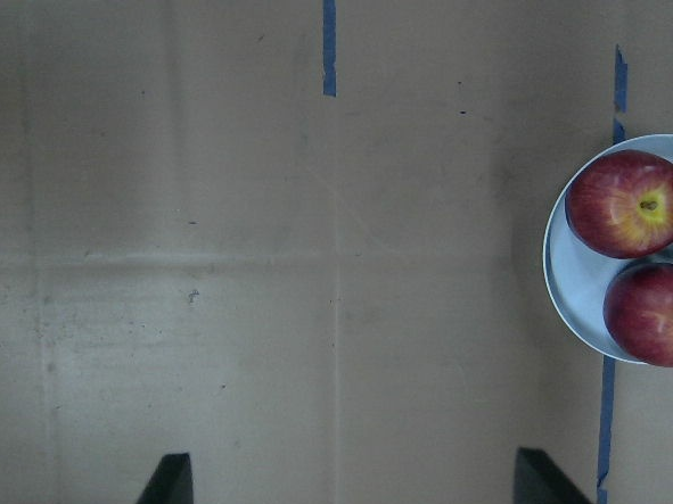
Q: Suppose the apple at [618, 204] was the goal and the gripper had been traveling to the right as the camera sees it. Has it stopped short or overshot?
A: Stopped short.
Q: Rotate the picture 90 degrees anticlockwise: which edge, top or bottom, is the apple now closer to?
A: Top.
